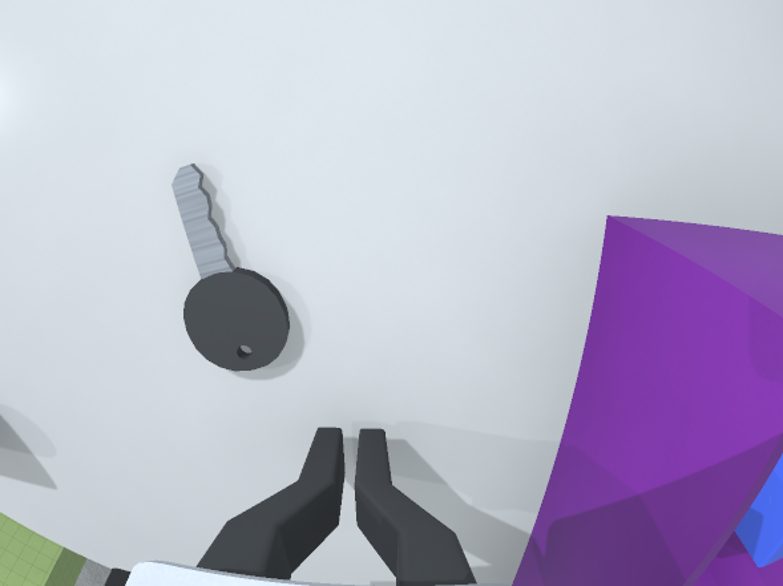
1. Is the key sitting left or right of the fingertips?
left
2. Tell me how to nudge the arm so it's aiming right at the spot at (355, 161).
right: 3mm; up: 74mm
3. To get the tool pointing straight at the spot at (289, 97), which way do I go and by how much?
left: 10mm; up: 89mm
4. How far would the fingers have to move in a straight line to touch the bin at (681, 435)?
approx. 82mm
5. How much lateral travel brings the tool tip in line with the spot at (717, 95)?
right: 94mm
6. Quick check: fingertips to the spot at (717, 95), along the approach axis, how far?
approx. 10mm
